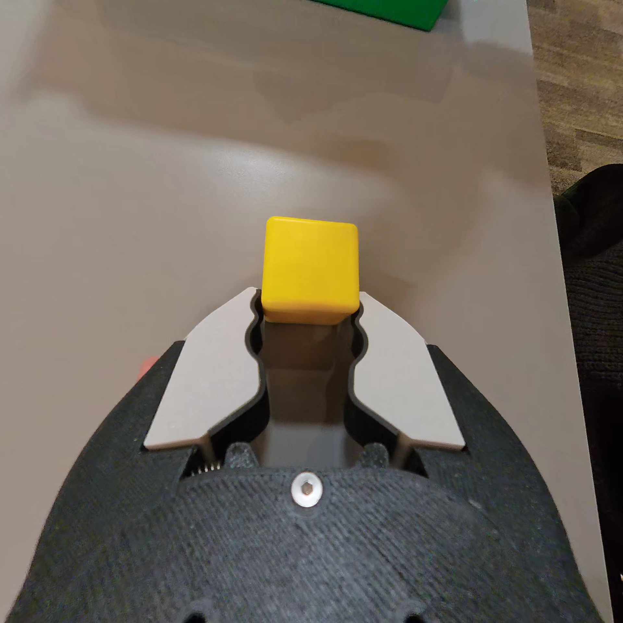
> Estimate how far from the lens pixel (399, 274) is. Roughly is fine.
I'd estimate 0.16 m.
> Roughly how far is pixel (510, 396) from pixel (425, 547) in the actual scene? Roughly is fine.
0.15 m
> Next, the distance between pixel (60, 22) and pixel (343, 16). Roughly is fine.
They're about 0.19 m apart.
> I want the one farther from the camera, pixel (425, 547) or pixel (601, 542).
That's pixel (601, 542).
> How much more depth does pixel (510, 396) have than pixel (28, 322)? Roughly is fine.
It's 0.03 m farther away.
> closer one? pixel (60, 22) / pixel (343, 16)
The nearer one is pixel (60, 22).
